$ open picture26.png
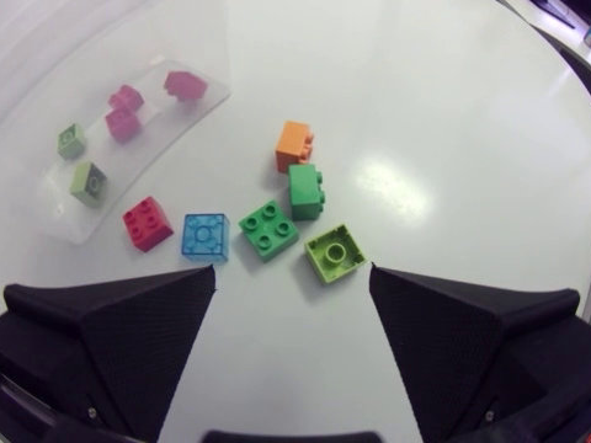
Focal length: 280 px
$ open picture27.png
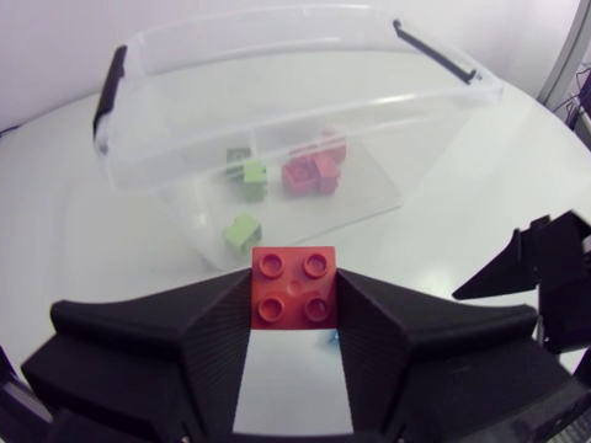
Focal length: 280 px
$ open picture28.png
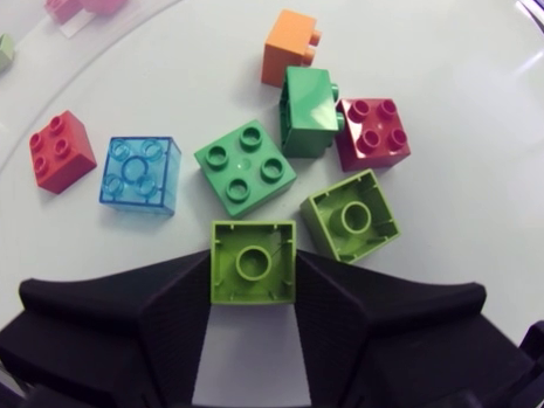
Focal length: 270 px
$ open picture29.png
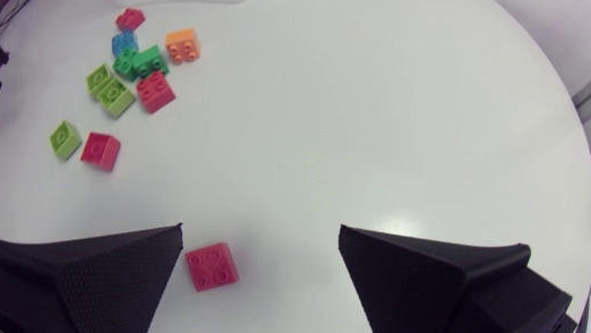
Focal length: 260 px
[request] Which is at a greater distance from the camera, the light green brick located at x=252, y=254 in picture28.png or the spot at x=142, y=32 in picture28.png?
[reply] Checking the light green brick located at x=252, y=254 in picture28.png against the spot at x=142, y=32 in picture28.png, the farther from the camera turns out to be the spot at x=142, y=32 in picture28.png.
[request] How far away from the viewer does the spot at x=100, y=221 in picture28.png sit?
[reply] From where the picture was taken, the spot at x=100, y=221 in picture28.png is about 11.3 cm away.
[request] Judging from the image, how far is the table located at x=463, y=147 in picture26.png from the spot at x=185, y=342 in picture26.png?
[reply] The distance from the table located at x=463, y=147 in picture26.png to the spot at x=185, y=342 in picture26.png is 28.8 cm.
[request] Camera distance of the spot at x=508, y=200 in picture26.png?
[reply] The spot at x=508, y=200 in picture26.png is at a depth of 22.1 cm.
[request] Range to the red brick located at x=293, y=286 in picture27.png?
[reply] The z-distance from the camera to the red brick located at x=293, y=286 in picture27.png is 9.8 cm.
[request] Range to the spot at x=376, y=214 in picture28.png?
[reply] The spot at x=376, y=214 in picture28.png has a depth from the camera of 10.9 cm.
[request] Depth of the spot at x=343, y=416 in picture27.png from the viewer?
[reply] The z-distance from the camera to the spot at x=343, y=416 in picture27.png is 19.1 cm.
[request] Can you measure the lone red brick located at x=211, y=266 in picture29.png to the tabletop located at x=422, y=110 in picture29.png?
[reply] From the lone red brick located at x=211, y=266 in picture29.png to the tabletop located at x=422, y=110 in picture29.png it is 24.9 cm.
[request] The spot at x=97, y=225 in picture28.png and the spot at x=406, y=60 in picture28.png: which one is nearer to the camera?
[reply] Looking at the spot at x=97, y=225 in picture28.png and the spot at x=406, y=60 in picture28.png, the camera sits closer to the spot at x=97, y=225 in picture28.png.
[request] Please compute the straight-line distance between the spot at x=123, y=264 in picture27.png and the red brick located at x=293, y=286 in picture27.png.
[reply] The estimated distance from the red brick located at x=293, y=286 in picture27.png to the spot at x=123, y=264 in picture27.png is 23.7 cm.
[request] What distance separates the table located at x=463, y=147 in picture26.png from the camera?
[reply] The distance between the lens and the table located at x=463, y=147 in picture26.png is 24.3 cm.
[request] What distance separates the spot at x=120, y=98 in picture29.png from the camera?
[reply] The range from the camera to the spot at x=120, y=98 in picture29.png is 20.9 cm.
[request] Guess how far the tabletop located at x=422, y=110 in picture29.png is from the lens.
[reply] Measured from the camera, the tabletop located at x=422, y=110 in picture29.png is 24.7 cm away.
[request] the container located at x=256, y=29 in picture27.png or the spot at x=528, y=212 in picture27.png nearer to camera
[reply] For the container located at x=256, y=29 in picture27.png versus the spot at x=528, y=212 in picture27.png, closer to the camera is the container located at x=256, y=29 in picture27.png.
